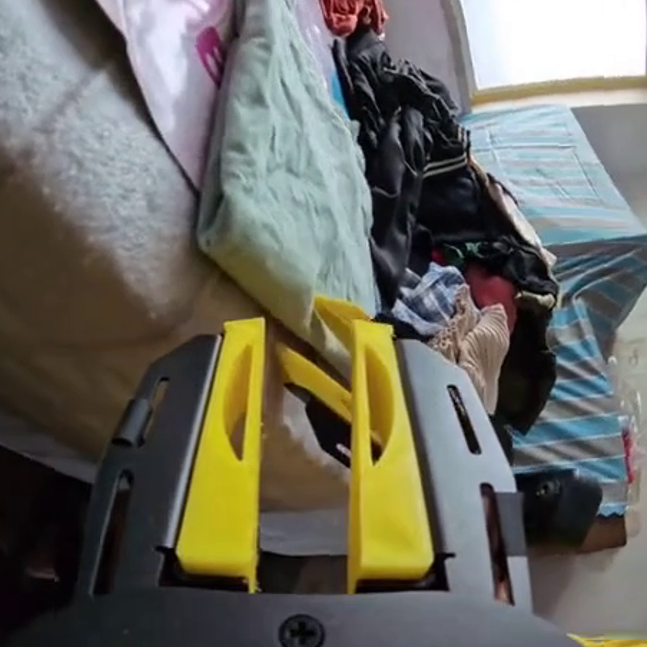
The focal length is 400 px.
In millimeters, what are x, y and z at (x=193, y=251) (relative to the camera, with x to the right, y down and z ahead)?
(-69, -39, 208)

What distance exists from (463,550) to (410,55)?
271.3 centimetres

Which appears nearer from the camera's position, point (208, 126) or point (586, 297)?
point (208, 126)

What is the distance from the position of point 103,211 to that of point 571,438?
1551mm

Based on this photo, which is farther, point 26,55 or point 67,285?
point 67,285

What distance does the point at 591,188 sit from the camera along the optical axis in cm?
171.3

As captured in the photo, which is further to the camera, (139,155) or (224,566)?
(139,155)

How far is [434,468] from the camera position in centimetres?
7.9

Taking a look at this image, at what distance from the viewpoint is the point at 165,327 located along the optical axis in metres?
0.20

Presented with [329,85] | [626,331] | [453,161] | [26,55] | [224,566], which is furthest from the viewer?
[626,331]

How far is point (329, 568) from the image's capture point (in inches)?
57.45

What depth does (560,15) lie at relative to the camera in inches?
74.69

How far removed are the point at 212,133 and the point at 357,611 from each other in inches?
10.09

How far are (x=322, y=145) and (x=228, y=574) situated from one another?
0.38 m

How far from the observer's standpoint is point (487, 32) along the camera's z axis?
2.13m

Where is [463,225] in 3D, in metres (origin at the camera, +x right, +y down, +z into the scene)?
(0.429, -0.298, 1.182)

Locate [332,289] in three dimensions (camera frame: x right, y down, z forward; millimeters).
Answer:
(8, -29, 347)

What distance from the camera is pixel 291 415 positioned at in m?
0.32

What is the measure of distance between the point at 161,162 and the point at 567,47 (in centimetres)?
311.4

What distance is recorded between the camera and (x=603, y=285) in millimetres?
1549

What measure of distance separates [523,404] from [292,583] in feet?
3.61

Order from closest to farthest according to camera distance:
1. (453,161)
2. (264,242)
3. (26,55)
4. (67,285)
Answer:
(26,55), (67,285), (264,242), (453,161)

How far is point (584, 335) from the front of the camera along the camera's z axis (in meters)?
1.45
